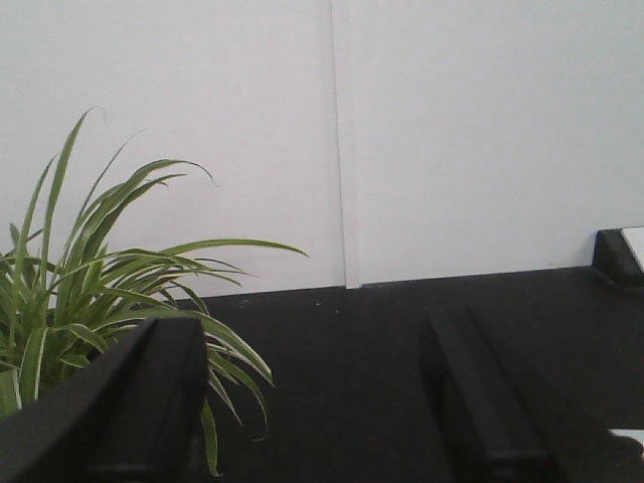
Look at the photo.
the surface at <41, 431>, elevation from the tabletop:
37.7 cm
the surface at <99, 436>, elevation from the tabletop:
37.0 cm
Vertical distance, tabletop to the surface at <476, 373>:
36.7 cm
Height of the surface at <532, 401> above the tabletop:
36.8 cm
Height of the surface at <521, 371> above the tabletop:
36.7 cm
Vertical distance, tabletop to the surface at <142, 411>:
36.9 cm
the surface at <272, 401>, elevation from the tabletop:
0.0 cm
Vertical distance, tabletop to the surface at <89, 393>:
37.5 cm
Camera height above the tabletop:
42.7 cm
